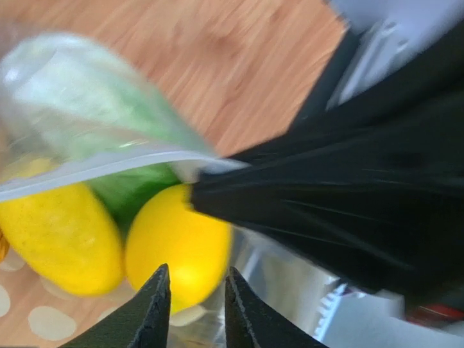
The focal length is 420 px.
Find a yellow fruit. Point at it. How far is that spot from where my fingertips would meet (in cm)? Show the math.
Where the fingertips would meet: pixel (197, 276), depth ≈ 14.9 cm
Yellow fruit: pixel (181, 237), depth ≈ 24.9 cm
Forward = object depth - fingertip depth = 24.9 - 14.9 = 10.0 cm
Right of the fingertips ≈ -1.0 cm
Down from the fingertips ≈ -1.0 cm
Total distance = sqrt(forward^2 + right^2 + down^2) = sqrt(10.0^2 + (-1.0)^2 + (-1.0)^2) = 10.1 cm
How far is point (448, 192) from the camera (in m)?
0.107
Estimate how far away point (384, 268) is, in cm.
14.7
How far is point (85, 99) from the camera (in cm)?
26.1
